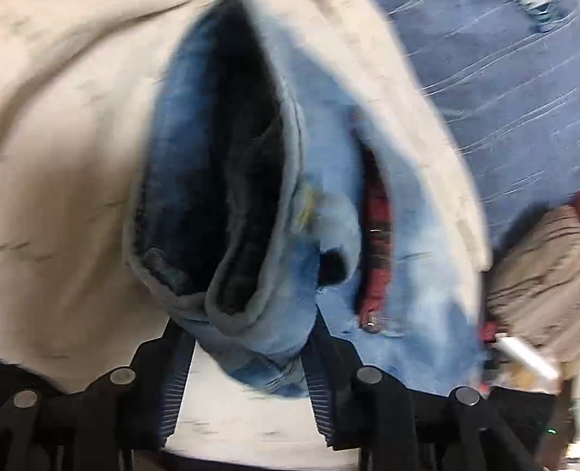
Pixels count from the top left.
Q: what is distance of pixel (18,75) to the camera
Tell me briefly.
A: 0.093 m, roughly.
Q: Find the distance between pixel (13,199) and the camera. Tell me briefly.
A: Around 0.100 m.
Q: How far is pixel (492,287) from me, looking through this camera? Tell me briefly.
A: 0.721 m.
